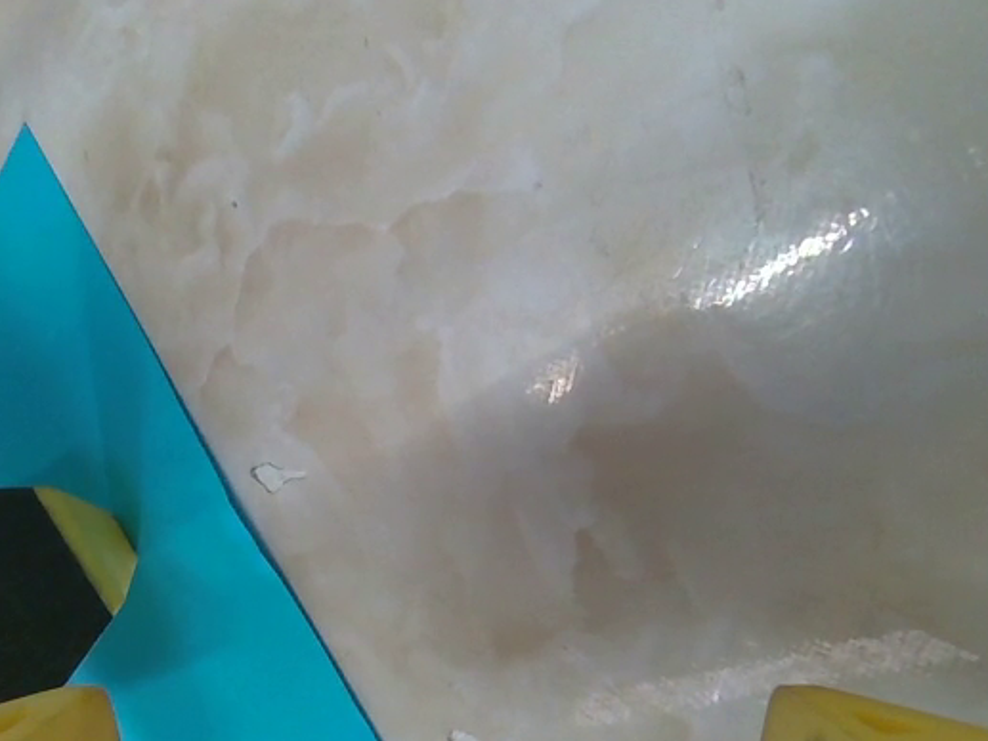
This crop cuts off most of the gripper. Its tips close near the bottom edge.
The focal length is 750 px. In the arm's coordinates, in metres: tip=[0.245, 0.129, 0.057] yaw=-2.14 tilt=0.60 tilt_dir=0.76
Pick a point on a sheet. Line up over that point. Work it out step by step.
Sheet: pixel (190, 606)
Going straight down, the gripper lands at: (595, 566)
Offset right in the picture ≈ -0.111 m
Offset up in the picture ≈ -0.041 m
Picture right, in the arm's axes = (cos(yaw), sin(yaw)) = (cos(-2.14), sin(-2.14)) = (-0.539, -0.842)
Picture up, in the arm's axes = (-sin(yaw), cos(yaw)) = (0.842, -0.539)
Move = offset right × picture right + offset up × picture up = -0.111 × (-0.539, -0.842) + (-0.041) × (0.842, -0.539) = (0.025, 0.116) m
Goal = tip + move = (0.245, 0.129) + (0.025, 0.116) = (0.270, 0.245) m
Distance to move = √(0.025² + 0.116²) = 0.119 m
Lined up to begin with (within 0.02 m)? 0.119 ≥ 0.02, so no
